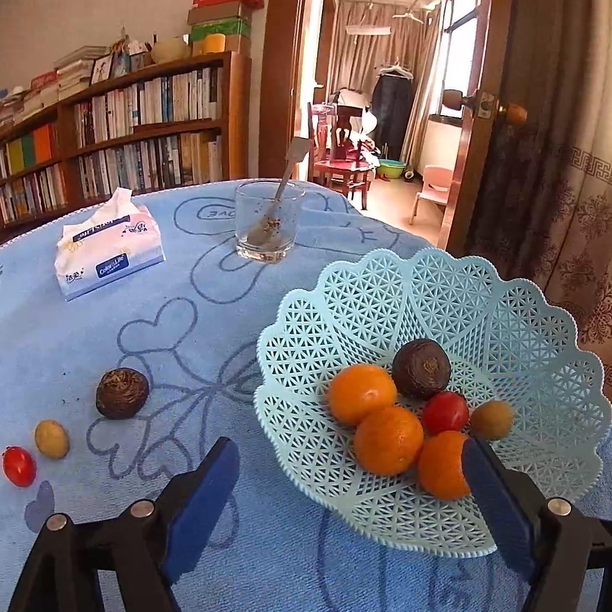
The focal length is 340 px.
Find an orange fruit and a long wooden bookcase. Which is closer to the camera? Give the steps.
Orange fruit: pixel (387, 441), depth ≈ 16.5 cm
Long wooden bookcase: pixel (234, 78), depth ≈ 78.8 cm
Compare the depths: 16.5 < 78.8
Answer: orange fruit
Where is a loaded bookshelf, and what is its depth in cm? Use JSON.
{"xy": [170, 125], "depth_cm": 89.0}
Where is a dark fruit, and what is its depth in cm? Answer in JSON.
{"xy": [421, 365], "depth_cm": 20.6}
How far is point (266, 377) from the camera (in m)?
0.176
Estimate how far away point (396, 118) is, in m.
3.609
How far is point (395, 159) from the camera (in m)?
3.995
